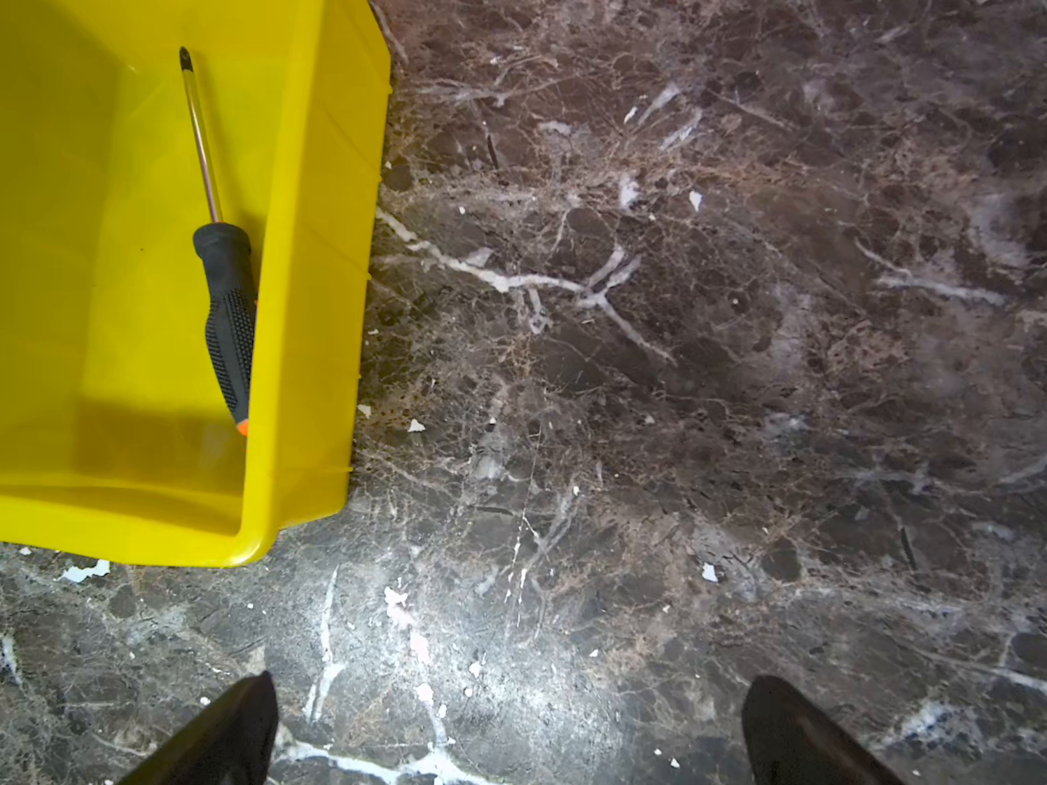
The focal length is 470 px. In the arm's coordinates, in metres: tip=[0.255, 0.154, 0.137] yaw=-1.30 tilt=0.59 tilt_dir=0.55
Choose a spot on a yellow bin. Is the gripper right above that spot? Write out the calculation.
Yellow bin: pixel (57, 434)
Spot straight below the gripper: (551, 573)
Gap right in the image: about -0.260 m
Gap up in the image: about 0.064 m
Image right, in the arm's axes = (cos(yaw), sin(yaw)) = (cos(-1.30), sin(-1.30)) = (0.267, -0.964)
Image up, in the arm's axes = (-sin(yaw), cos(yaw)) = (0.964, 0.267)
Move = gap right * image right + gap up * image up = -0.260 * (0.267, -0.964) + 0.064 * (0.964, 0.267) = (-0.008, 0.268) m
Target = tip + move = (0.255, 0.154) + (-0.008, 0.268) = (0.247, 0.422) m
Distance to move = sqrt((-0.008)^2 + 0.268^2) = 0.268 m
Lined up (within 0.02 m)? 0.268 >= 0.02, so no
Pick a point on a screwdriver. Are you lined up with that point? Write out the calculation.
Screwdriver: pixel (220, 239)
Spot straight below the gripper: (551, 573)
Gap right in the image: about -0.154 m
Gap up in the image: about 0.149 m
Image right, in the arm's axes = (cos(yaw), sin(yaw)) = (cos(-1.30), sin(-1.30)) = (0.267, -0.964)
Image up, in the arm's axes = (-sin(yaw), cos(yaw)) = (0.964, 0.267)
Move = gap right * image right + gap up * image up = -0.154 * (0.267, -0.964) + 0.149 * (0.964, 0.267) = (0.103, 0.188) m
Target = tip + move = (0.255, 0.154) + (0.103, 0.188) = (0.358, 0.342) m
Distance to move = sqrt(0.103^2 + 0.188^2) = 0.214 m
Lined up (within 0.02 m)? 0.214 >= 0.02, so no
